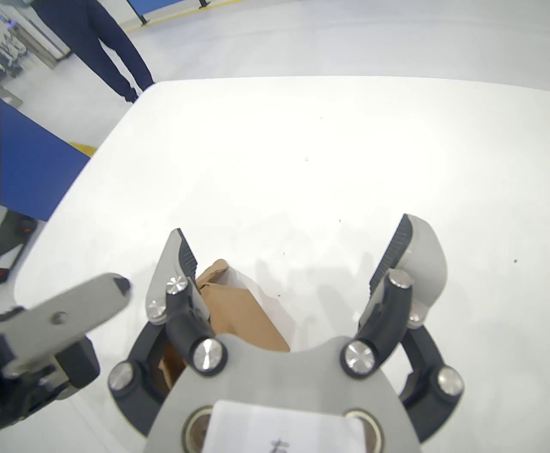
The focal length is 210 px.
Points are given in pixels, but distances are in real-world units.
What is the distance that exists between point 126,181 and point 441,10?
2.22 metres

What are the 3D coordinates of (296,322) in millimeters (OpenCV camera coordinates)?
(18, 110, 213)

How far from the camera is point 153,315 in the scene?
0.08 metres

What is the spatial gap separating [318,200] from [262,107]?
22.4 centimetres

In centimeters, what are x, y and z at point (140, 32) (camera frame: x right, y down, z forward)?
(-223.4, -292.9, 303.7)

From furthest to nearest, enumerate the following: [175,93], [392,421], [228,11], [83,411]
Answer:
[228,11], [175,93], [83,411], [392,421]

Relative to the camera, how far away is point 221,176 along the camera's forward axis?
1.083 feet

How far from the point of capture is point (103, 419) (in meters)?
0.22

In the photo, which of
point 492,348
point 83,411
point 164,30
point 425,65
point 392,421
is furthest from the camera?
point 164,30

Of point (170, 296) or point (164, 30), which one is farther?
point (164, 30)

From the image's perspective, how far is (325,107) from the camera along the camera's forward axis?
331 millimetres

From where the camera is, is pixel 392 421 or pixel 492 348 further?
pixel 492 348

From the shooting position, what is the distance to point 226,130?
37.5 centimetres

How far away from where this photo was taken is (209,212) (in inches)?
12.06

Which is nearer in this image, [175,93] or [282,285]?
[282,285]

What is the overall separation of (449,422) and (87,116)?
3370 millimetres

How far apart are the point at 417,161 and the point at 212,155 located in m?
0.30

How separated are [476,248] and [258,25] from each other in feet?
8.70

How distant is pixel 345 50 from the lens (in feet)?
4.73

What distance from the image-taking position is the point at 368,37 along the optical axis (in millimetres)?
1433

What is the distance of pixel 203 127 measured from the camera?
397mm

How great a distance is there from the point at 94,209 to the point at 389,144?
533mm

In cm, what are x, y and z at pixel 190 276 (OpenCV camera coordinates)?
(-4.2, 2.8, 9.6)
